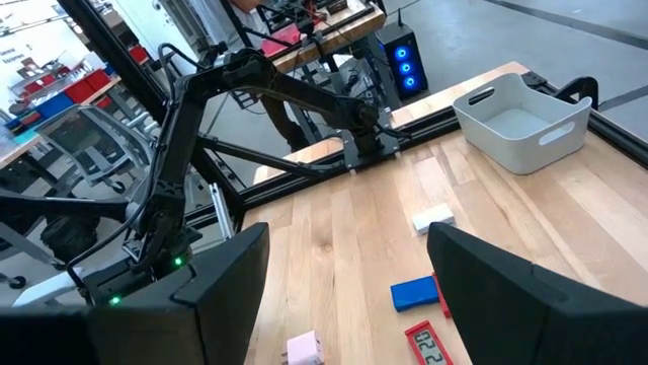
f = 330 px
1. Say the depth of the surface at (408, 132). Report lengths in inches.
29.6 inches.
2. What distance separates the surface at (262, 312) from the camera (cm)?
55.9 centimeters.
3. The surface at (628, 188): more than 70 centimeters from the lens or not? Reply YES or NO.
NO.
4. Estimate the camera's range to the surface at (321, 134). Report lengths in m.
2.323 meters.
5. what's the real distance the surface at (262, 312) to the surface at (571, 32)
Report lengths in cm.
290.6 centimeters.
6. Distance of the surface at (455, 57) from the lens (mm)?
2840 millimeters.
